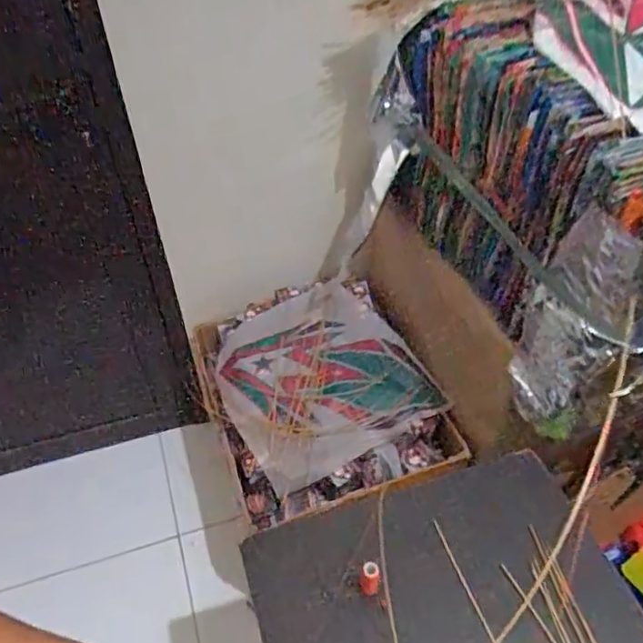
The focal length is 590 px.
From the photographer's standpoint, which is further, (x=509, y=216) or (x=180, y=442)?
(x=180, y=442)

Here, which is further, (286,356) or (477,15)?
(286,356)

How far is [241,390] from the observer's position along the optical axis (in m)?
1.217

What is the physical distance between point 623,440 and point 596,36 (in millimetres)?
574

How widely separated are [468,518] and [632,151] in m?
0.453

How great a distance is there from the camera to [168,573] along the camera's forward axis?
147.9 centimetres

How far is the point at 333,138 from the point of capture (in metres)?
1.205

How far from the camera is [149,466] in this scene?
1.629 meters

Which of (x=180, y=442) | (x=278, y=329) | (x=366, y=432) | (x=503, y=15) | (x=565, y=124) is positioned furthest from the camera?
(x=180, y=442)

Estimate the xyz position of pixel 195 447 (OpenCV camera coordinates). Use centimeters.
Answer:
(-35.9, 36.0, 164.4)

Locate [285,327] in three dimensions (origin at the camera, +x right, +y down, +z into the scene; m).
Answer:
(-0.084, 0.016, 1.318)

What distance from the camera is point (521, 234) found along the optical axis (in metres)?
0.861

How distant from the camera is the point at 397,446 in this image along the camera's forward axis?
3.743 feet

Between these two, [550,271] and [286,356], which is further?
[286,356]

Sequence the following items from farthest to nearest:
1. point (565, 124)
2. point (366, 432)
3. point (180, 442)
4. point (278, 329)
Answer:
point (180, 442)
point (278, 329)
point (366, 432)
point (565, 124)

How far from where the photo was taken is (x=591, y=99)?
2.320 feet

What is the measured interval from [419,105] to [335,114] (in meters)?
0.215

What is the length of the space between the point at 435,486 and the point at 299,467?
391mm

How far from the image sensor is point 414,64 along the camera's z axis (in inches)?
38.69

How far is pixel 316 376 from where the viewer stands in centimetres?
121.3

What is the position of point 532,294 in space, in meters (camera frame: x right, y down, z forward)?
(0.293, -0.037, 0.850)

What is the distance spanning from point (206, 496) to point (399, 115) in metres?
1.076

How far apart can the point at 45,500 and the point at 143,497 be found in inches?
10.47
